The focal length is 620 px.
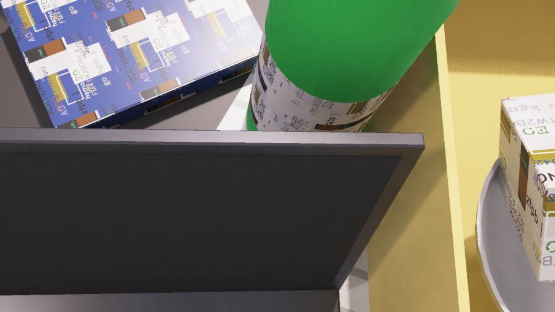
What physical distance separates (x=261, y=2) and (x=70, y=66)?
169 millimetres

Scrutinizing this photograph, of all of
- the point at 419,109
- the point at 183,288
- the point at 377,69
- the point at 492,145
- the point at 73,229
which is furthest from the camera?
the point at 492,145

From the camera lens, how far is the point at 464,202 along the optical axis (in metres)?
0.501

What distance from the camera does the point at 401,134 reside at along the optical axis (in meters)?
0.287

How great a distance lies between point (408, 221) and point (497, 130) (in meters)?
0.182

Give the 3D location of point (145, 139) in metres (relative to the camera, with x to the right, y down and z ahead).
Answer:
(-0.057, -0.007, 0.271)

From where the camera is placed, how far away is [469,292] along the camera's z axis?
0.481m

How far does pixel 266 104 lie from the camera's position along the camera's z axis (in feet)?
1.330

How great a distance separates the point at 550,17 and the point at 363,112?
0.288 metres

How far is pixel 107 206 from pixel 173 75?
0.177 m

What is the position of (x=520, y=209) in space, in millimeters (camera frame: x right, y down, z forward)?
(140, 31, 359)

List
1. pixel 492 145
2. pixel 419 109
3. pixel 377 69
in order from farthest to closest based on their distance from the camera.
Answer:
1. pixel 492 145
2. pixel 419 109
3. pixel 377 69

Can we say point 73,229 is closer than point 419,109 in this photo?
Yes

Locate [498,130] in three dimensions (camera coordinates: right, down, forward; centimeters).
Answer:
(18.6, -2.2, 52.3)

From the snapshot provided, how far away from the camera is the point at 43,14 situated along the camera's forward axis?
1.560ft

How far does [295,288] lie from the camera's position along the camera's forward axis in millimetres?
452

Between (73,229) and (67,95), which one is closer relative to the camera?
(73,229)

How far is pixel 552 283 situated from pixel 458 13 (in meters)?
0.251

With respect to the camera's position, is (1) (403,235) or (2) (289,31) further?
(1) (403,235)

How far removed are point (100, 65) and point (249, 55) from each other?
11.4 cm

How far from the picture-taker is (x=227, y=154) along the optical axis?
282 mm

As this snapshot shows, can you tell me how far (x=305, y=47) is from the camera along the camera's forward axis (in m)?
0.304

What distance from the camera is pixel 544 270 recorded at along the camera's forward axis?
329 mm
